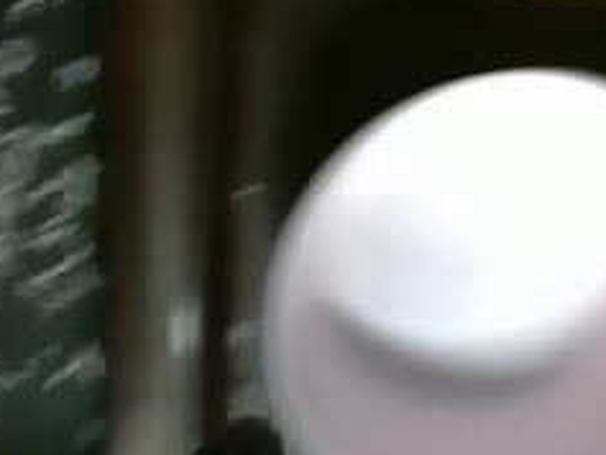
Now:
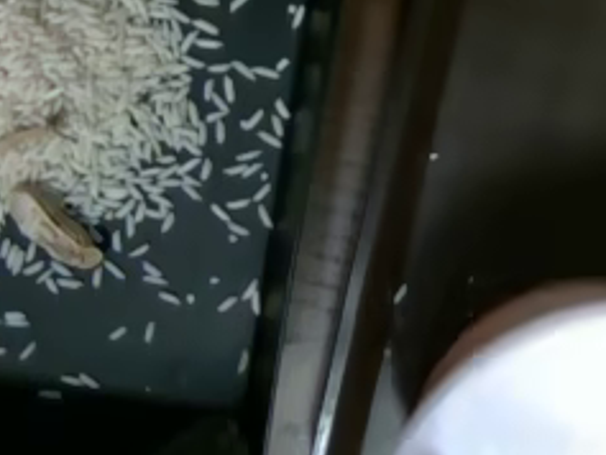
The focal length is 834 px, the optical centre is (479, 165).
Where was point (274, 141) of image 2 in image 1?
[87, 198]
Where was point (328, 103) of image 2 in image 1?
[133, 156]
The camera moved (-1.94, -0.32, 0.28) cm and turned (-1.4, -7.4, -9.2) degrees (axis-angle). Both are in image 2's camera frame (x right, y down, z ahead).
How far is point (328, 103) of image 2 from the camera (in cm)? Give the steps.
In image 1: (133, 156)
Lens distortion: small
Corrected for the turn = (133, 156) rotated by (1.4, 7.4, 9.2) degrees = (260, 92)
Shift in x = 260 − 328 = -68 px
Pixels from centre = 260 − 479 = -219 px
Depth = (focal length × move right − pixels from centre × move ahead) ÷ shift = (834 × (-1.94) − (-219) × 0.28) ÷ (-68) = (-1617.96 − (-61.32)) ÷ (-68) = -1556.64 ÷ (-68) = 22.9 cm
